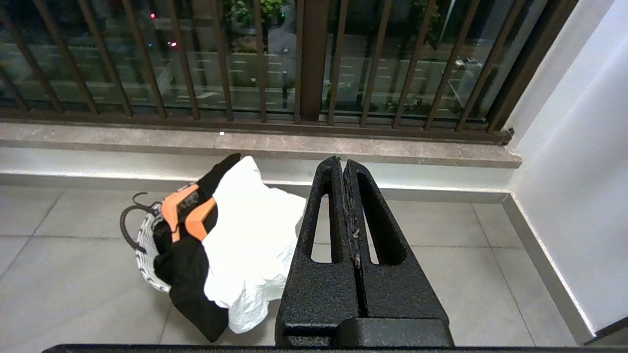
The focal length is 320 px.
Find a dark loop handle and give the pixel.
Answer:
(128, 221)

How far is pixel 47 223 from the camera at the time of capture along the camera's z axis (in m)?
1.221

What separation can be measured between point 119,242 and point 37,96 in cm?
61.5

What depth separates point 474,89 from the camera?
114.6 centimetres

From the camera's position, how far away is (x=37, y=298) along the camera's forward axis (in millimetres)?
1033

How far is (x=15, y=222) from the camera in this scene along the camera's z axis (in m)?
1.217

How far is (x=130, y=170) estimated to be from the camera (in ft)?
4.222

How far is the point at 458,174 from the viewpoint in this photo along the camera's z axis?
1.308 metres

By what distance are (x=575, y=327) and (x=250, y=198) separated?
3.751ft

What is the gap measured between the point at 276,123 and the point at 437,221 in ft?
2.548

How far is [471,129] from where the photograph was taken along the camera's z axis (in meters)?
1.245

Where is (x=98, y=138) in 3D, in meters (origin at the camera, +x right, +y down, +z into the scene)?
(-0.814, -0.149, 1.168)

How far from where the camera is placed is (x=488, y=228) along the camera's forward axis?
1.330 m

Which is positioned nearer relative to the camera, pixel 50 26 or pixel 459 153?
pixel 50 26

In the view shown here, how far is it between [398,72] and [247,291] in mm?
849

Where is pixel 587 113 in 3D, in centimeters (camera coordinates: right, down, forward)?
(85.9, -21.0, 100.8)

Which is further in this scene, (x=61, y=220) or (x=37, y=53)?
(x=61, y=220)
